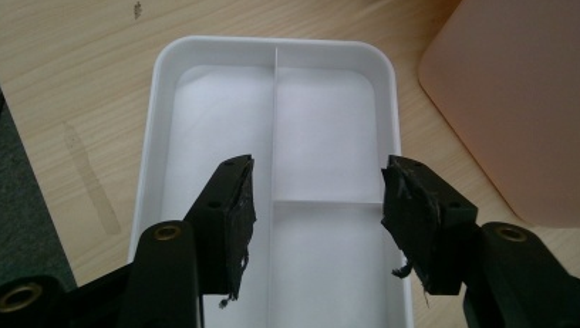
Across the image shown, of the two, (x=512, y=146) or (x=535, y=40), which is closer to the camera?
(x=535, y=40)

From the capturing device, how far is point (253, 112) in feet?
0.733

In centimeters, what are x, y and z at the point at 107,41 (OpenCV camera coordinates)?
(-13.9, -9.3, 23.6)

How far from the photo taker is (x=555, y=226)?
0.594ft

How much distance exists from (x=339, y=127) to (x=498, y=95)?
0.097 metres

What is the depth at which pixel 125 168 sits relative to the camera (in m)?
0.211

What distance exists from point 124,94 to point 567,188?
0.280 metres

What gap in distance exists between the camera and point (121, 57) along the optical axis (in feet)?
0.763

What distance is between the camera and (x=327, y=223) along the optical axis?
0.671 feet

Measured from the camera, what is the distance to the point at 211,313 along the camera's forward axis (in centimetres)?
18.9

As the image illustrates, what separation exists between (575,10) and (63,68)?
0.985 ft

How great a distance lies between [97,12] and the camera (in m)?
0.242

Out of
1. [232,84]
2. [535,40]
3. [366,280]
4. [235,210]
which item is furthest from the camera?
[232,84]

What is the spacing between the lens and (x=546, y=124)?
151 mm

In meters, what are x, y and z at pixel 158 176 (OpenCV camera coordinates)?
(-0.085, 0.008, 0.200)

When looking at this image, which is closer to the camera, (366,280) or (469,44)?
(469,44)

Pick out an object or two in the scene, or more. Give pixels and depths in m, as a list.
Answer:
- white divided tray (164,80): 0.211 m

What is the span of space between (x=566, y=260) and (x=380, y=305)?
5.23 inches
